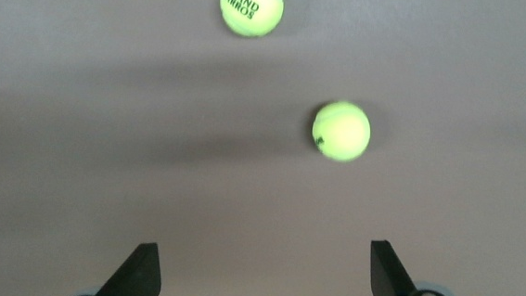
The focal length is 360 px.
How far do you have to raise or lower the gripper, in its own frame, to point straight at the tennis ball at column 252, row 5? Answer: up by 14.9 cm
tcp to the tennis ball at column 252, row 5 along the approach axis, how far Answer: around 21.7 cm
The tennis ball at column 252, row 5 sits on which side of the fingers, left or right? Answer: left
